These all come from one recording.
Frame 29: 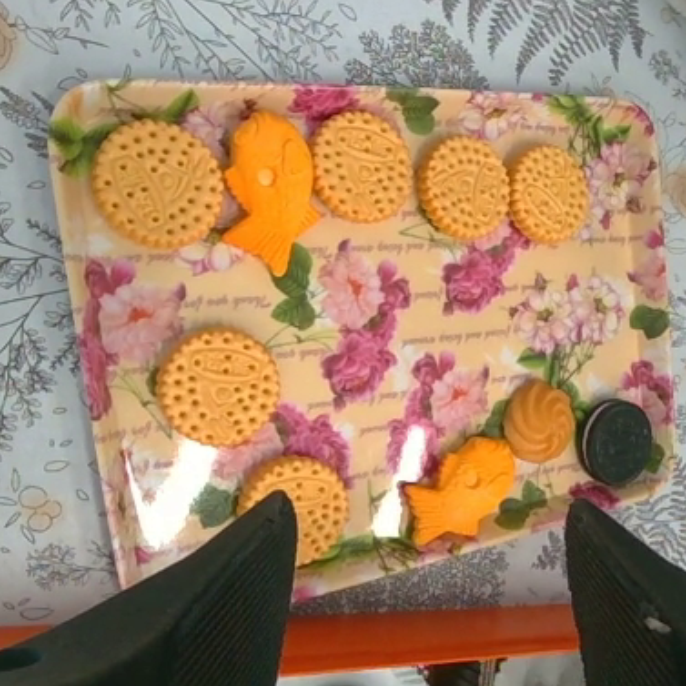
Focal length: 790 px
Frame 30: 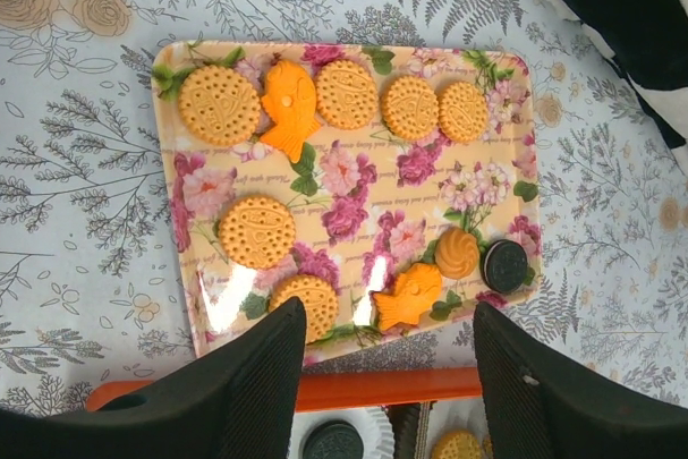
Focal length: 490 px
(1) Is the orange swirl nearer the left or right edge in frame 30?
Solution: right
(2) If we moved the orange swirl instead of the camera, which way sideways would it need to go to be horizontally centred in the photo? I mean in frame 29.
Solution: left
